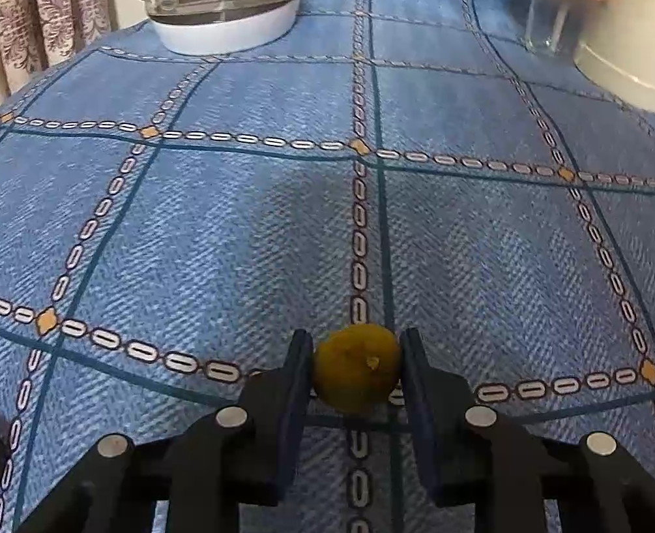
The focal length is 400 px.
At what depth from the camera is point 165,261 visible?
0.159 m

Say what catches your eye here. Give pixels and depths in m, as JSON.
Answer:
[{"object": "green fruit", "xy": [356, 363], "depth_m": 0.110}, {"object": "worktop", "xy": [229, 213], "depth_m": 0.177}]

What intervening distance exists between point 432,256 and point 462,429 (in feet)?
0.324

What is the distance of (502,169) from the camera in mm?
203

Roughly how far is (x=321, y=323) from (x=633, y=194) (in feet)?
0.694

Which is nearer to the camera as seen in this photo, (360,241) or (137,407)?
(137,407)

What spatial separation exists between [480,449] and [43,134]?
0.279 metres

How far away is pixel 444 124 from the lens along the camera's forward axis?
0.227 metres

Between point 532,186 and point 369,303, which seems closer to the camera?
point 369,303

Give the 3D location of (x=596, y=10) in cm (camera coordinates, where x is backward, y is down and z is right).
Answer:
(-27.9, -26.0, 27.4)

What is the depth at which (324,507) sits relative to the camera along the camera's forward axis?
10.4 cm

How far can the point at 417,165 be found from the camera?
20.2 centimetres

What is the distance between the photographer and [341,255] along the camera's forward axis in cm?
16.5

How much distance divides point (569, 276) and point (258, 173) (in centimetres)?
15.8

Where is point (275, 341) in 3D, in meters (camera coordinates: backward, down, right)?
(-0.140, 0.027, -0.019)

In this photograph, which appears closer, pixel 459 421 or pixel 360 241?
pixel 459 421

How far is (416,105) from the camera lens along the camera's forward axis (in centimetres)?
23.9

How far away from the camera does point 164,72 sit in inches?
10.55
